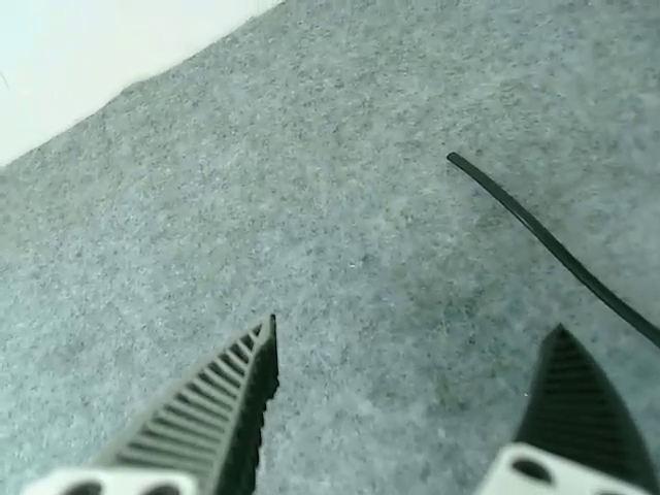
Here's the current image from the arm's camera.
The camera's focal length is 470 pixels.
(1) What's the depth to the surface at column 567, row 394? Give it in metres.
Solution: Somewhere near 0.084 metres.
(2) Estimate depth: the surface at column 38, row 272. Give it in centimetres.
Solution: I'd estimate 25.7 centimetres.
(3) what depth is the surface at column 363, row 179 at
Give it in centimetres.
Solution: Roughly 21.1 centimetres from the viewpoint.
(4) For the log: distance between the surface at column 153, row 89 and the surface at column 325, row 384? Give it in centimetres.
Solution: It's about 20.6 centimetres.
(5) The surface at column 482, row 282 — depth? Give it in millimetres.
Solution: That's 179 millimetres.
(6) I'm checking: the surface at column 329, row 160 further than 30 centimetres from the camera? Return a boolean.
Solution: false
